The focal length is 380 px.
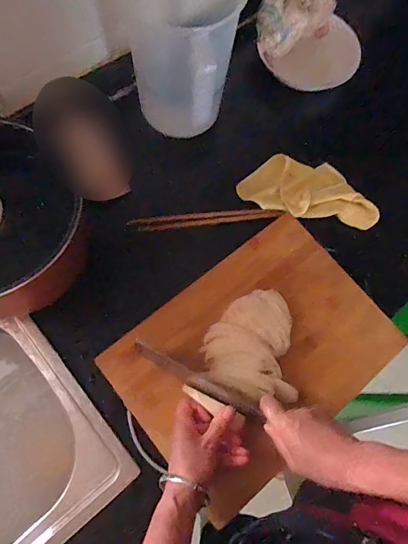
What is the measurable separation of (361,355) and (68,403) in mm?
408

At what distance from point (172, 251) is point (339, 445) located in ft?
1.124

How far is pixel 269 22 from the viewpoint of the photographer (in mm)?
622

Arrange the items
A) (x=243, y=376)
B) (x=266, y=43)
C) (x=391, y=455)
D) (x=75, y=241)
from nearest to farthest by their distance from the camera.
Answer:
(x=391, y=455) → (x=243, y=376) → (x=75, y=241) → (x=266, y=43)

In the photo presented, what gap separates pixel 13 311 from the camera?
52.5 centimetres

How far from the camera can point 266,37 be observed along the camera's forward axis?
2.099ft

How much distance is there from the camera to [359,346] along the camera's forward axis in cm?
54.0

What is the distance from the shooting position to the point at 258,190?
1.939 feet

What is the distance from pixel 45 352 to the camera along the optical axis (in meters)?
0.522

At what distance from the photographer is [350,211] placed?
59.4 centimetres

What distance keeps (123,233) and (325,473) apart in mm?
399

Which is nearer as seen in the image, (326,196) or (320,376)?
(320,376)

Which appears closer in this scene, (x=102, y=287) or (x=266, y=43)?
(x=102, y=287)

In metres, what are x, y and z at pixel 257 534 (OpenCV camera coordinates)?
(0.048, 0.238, 0.346)

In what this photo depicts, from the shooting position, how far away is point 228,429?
44.8cm

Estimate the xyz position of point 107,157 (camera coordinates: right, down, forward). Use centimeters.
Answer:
(-15.1, -18.0, 59.8)

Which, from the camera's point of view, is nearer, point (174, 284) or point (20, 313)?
point (20, 313)

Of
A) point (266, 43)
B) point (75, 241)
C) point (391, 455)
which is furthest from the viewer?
point (266, 43)

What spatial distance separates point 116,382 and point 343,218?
16.35 inches

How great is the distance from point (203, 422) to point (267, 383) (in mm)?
93

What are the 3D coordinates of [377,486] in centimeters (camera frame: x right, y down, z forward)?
(15.9, 19.6, 35.0)

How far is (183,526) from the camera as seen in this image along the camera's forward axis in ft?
1.241

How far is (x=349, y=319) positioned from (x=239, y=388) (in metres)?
0.194
